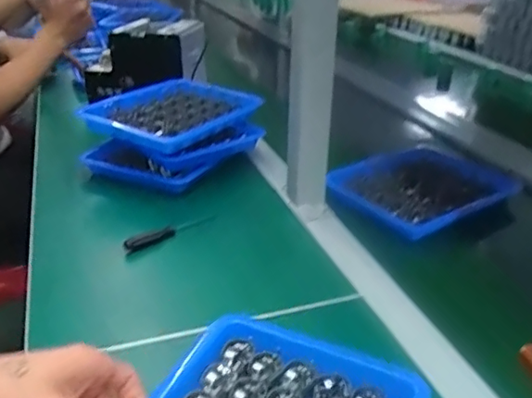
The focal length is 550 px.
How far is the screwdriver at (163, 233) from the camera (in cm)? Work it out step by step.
Edge pixels: (124, 247), (215, 217)
Real size across the view: about 10.3 cm
Size in pixels = sqrt((215 - 124)^2 + (247 - 217)^2) = 96 px
Depth = focal length * real size / size in pixels = 550 * 10.3 / 96 = 59.0 cm
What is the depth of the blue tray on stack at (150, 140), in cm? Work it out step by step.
Edge pixels: (77, 114), (262, 100)
Real size across the view: about 25.6 cm
Size in pixels = sqrt((262 - 77)^2 + (114 - 100)^2) = 186 px
Depth = focal length * real size / size in pixels = 550 * 25.6 / 186 = 75.7 cm
